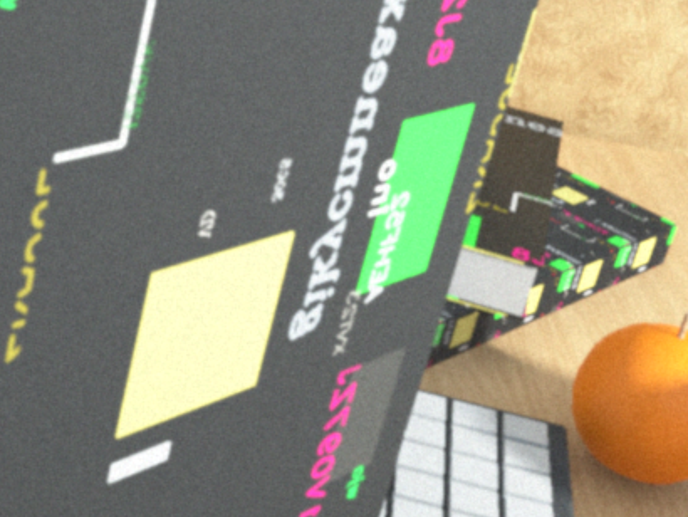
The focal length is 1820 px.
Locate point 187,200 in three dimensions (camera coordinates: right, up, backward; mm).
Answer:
(-28, 10, -319)

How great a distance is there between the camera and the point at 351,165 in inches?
14.06

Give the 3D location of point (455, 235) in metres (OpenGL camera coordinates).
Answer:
(0.025, 0.005, -0.405)

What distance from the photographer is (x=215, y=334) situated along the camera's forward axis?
346 millimetres

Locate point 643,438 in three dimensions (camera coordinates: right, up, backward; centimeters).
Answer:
(10.7, -6.5, -66.0)

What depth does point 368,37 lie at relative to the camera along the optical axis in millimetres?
341

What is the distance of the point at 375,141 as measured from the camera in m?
0.360

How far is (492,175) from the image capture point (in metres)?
0.805

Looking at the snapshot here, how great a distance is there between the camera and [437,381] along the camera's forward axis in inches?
28.37

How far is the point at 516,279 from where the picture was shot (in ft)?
2.409

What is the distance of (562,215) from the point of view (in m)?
0.850

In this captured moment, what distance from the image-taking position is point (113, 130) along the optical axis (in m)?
0.294
